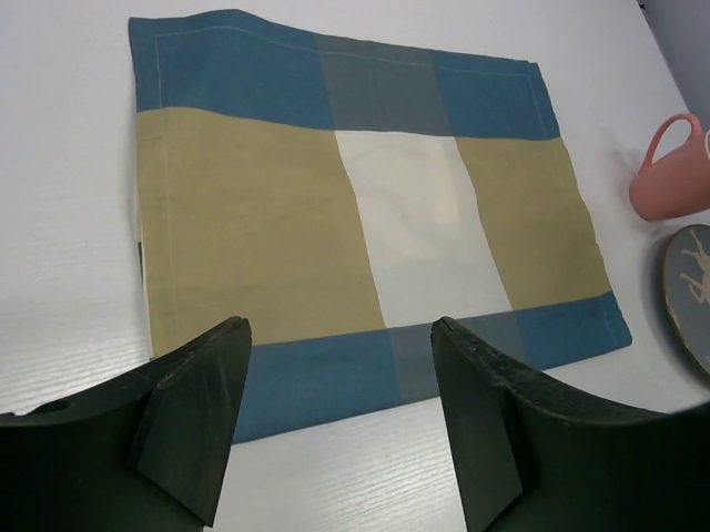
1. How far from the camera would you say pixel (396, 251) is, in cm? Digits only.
39.5
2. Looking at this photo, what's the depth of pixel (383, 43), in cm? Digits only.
46.9
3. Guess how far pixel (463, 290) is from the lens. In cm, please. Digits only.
40.8
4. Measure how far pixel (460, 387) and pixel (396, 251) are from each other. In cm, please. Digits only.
29.1
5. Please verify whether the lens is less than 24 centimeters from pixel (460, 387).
Yes
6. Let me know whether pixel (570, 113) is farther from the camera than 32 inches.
No
